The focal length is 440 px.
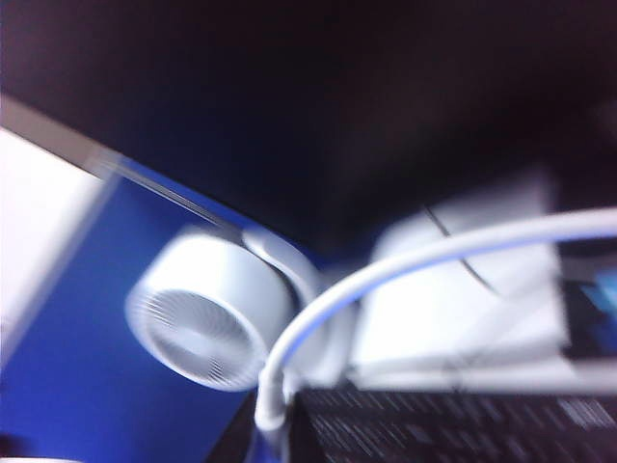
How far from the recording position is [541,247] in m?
0.409

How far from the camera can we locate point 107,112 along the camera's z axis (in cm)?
33.9

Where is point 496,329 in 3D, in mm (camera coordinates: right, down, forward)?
(169, 92, 410)

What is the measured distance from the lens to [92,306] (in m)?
0.693

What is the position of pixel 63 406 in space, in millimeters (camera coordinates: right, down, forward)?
(-359, 252, 629)

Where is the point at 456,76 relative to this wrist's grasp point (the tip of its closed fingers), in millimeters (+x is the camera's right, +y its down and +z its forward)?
(82, -116, 131)

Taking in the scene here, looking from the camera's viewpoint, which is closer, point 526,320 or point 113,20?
point 113,20

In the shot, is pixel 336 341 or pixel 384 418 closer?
pixel 384 418

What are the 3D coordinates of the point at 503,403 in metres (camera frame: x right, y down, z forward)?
(0.152, 0.139, 0.352)

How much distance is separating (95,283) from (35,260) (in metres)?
1.217

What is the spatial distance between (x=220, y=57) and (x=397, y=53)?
0.104 m

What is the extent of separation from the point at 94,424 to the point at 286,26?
64.0 cm

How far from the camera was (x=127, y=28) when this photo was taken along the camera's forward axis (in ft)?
0.843

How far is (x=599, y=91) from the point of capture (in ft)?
0.704

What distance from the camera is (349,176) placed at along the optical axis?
33.0 centimetres

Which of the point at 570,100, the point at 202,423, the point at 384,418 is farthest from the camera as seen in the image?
the point at 202,423

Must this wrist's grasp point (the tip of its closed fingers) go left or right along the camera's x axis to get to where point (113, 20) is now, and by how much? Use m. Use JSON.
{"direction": "left", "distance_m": 0.107}

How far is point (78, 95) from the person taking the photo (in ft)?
1.077

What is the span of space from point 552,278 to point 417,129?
21.2 centimetres

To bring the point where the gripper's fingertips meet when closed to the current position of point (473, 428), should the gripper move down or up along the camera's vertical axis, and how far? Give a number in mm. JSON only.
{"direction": "down", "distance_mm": 126}

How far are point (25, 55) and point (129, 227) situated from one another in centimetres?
48.0

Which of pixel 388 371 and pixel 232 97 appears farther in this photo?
pixel 388 371

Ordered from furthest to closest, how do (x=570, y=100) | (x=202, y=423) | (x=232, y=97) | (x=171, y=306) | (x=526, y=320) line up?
(x=202, y=423)
(x=171, y=306)
(x=526, y=320)
(x=232, y=97)
(x=570, y=100)

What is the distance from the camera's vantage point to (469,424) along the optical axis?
1.201 ft

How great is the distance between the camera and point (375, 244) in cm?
67.6

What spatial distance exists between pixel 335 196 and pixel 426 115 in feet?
0.399

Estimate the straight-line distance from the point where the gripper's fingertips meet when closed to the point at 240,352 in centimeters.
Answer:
51.5
